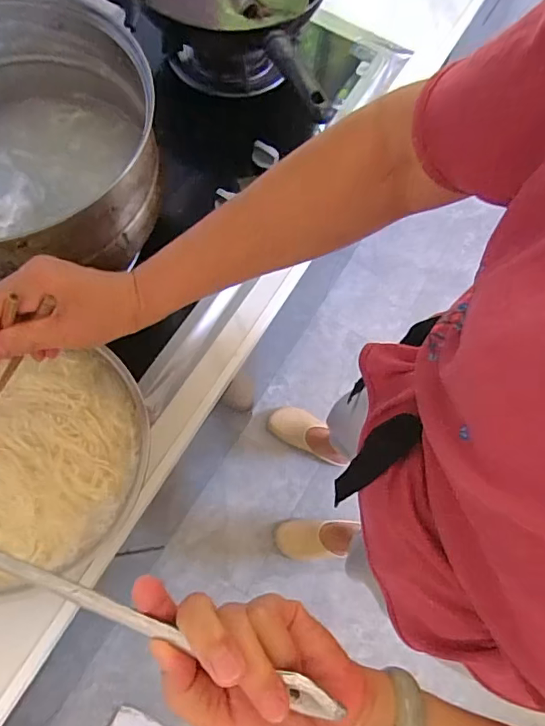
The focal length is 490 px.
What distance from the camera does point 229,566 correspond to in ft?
4.02

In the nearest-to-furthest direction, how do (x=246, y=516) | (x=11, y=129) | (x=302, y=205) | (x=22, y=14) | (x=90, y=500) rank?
(x=302, y=205)
(x=90, y=500)
(x=22, y=14)
(x=11, y=129)
(x=246, y=516)

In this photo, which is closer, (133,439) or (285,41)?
(133,439)

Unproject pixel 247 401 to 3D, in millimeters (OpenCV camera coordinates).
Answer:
(-77, 115, 1355)

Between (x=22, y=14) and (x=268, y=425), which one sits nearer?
(x=22, y=14)

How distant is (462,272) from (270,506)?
87.9cm

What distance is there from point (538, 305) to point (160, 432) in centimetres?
49.4

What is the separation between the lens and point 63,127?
65.1 cm

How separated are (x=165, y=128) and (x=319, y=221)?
0.60 meters

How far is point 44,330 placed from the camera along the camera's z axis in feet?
1.19

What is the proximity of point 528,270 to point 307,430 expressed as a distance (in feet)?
3.52

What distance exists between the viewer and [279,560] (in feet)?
4.06

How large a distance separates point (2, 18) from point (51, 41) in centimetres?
5.1

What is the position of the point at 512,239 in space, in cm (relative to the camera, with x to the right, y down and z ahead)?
(13.1, -6.6, 27.8)

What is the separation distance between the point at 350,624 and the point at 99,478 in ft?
3.16

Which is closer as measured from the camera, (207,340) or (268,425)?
(207,340)

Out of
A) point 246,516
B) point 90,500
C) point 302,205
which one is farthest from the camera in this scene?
point 246,516

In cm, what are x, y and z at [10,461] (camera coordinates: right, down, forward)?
(-27.2, 10.5, 49.9)

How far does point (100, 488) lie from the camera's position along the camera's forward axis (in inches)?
19.85

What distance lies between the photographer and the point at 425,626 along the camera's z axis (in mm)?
405

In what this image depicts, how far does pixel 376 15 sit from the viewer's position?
0.84 metres

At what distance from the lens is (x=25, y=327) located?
14.21 inches

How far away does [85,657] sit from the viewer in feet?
3.67
